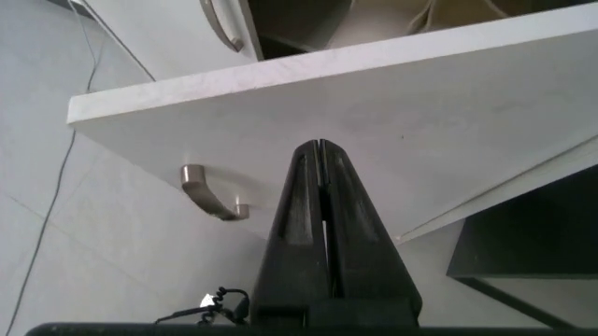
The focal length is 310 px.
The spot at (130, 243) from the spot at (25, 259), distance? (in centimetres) 39.1
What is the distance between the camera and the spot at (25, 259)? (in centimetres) 102.8
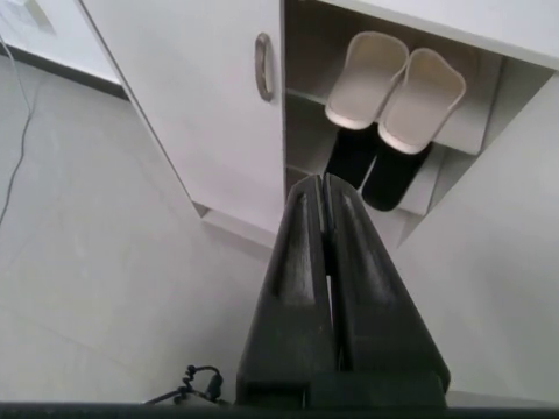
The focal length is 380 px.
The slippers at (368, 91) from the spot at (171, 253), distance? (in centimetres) 79.0
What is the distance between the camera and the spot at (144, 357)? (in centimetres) 104.5
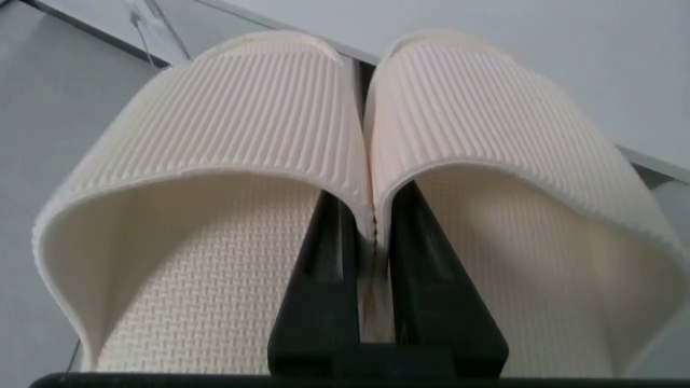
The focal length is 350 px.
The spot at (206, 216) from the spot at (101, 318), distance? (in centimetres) 6.9
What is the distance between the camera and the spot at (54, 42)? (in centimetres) 156.9
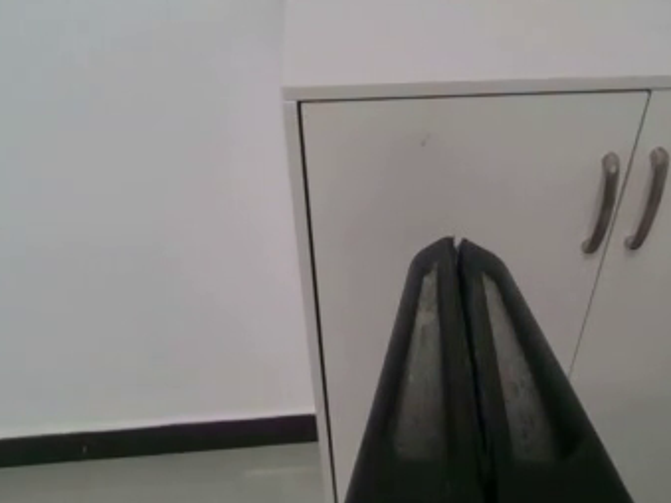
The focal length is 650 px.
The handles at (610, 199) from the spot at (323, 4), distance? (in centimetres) 28.9
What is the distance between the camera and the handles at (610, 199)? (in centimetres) 49.9
